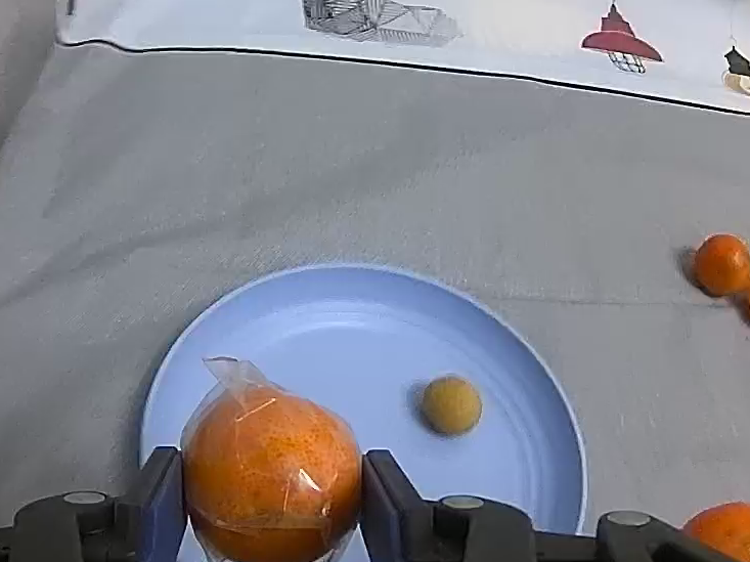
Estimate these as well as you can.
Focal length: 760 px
Width-wise, the plastic-wrapped orange at x=273, y=469 comes in at 3.5cm.
Of the blue plate and the plastic-wrapped orange at x=273, y=469, the one nearer the lens is the plastic-wrapped orange.
